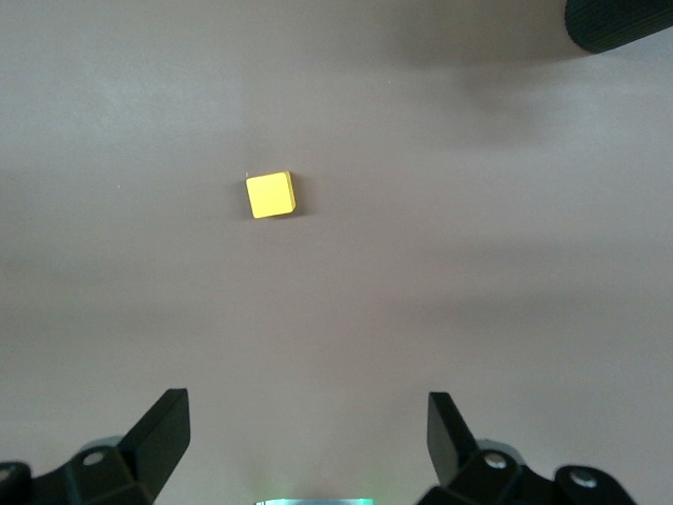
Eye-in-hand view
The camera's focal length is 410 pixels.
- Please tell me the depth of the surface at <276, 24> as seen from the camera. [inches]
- Estimated at 19.3 inches.
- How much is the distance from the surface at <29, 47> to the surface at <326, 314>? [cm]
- The distance is about 50.3 centimeters.
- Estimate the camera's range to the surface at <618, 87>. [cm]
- Somewhere near 50.9 centimeters.
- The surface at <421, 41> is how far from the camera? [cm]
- The surface at <421, 41> sits about 49.6 centimeters away.
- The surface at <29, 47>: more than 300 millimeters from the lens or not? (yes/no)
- yes
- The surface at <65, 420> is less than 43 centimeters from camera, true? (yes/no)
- no
